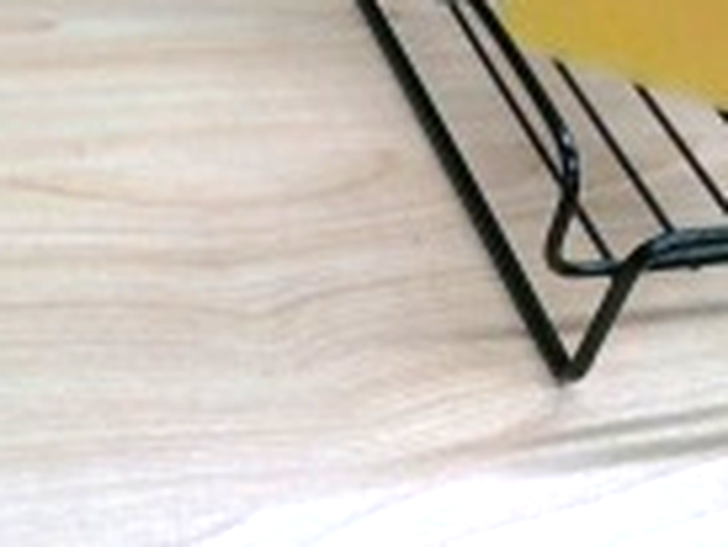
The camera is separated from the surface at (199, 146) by 27.8 cm.
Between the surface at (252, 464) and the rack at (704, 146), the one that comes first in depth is the surface at (252, 464).
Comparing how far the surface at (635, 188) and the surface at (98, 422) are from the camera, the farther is the surface at (635, 188).
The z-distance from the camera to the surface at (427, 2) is 34.5 cm.
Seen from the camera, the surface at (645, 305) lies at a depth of 27.5 cm.
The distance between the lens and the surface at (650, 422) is 24.9 cm.
